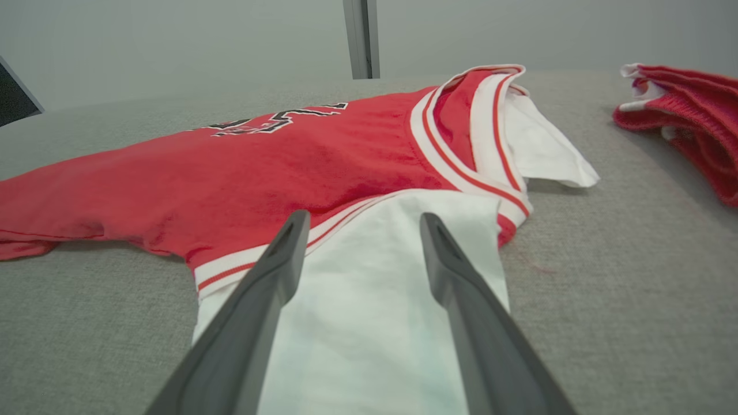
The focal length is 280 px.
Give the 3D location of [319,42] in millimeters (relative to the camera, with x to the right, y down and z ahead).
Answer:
(-104, -353, 607)

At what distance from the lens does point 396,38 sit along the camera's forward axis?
23.08 inches

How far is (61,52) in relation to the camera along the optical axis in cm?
68.0

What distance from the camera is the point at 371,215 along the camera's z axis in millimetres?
137

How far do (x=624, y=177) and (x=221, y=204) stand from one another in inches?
9.75

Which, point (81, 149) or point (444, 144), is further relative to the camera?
point (81, 149)

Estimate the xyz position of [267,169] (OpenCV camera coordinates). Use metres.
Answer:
(-0.058, -0.021, 0.163)

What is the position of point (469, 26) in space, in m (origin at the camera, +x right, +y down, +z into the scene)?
(0.202, -0.357, 0.554)

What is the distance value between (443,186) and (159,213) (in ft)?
0.512

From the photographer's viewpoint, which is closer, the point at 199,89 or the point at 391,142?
the point at 391,142

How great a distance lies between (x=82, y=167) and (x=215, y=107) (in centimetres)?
17.2

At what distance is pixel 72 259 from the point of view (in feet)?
0.547

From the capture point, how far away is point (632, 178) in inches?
6.96

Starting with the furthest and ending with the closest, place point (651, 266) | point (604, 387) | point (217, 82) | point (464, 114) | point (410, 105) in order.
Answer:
point (217, 82) > point (410, 105) > point (464, 114) > point (651, 266) > point (604, 387)

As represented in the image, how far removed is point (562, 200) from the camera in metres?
0.166

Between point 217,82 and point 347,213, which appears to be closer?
point 347,213

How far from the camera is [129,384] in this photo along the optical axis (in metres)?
0.116

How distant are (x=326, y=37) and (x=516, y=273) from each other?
628 mm

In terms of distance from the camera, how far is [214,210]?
152 millimetres

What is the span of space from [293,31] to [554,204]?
2.068ft

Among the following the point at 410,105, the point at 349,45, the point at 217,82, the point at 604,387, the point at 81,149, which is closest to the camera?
the point at 604,387

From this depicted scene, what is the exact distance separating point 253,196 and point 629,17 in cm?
74.1

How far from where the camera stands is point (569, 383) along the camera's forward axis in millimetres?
104
